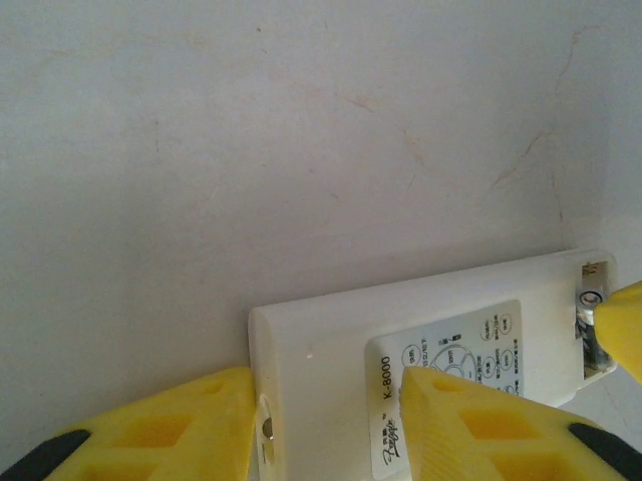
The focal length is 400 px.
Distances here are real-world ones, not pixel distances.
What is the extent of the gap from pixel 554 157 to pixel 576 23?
0.059 m

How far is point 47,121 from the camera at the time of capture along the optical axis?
7.3 centimetres

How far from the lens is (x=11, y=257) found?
0.071m

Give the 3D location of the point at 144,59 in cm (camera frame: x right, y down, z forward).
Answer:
(-3.7, -3.7, 8.1)

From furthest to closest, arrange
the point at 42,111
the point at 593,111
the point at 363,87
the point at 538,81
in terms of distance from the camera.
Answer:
the point at 593,111, the point at 538,81, the point at 363,87, the point at 42,111

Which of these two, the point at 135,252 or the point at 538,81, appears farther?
the point at 538,81

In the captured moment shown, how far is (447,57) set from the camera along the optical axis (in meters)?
0.126

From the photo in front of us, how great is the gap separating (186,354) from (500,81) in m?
0.135

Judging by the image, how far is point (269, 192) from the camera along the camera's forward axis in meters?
0.096

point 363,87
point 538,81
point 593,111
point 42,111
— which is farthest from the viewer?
point 593,111

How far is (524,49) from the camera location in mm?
146

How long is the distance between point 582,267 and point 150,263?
0.469ft

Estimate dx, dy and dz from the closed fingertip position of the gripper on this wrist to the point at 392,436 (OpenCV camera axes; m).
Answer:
(0.016, 0.012, 0.001)

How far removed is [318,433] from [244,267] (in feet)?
0.131

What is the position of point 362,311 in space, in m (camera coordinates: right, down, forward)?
(0.009, 0.016, 0.091)

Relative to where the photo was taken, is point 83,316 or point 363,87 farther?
point 363,87

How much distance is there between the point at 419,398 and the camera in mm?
77

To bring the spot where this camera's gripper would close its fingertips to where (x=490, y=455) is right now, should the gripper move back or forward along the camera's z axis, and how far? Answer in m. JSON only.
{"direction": "back", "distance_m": 0.037}

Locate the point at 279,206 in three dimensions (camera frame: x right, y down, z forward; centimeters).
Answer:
(-1.0, -0.8, 9.7)

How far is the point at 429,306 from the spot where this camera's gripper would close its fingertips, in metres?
0.032

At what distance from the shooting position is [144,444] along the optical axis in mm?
67

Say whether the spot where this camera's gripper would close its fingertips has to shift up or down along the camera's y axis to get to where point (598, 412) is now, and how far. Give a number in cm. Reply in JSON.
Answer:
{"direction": "down", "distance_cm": 4.5}

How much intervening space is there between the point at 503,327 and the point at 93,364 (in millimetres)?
106

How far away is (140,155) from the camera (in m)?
0.081

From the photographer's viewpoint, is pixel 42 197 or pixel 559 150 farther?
pixel 559 150

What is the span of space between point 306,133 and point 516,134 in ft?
0.289

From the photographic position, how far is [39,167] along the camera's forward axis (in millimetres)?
73
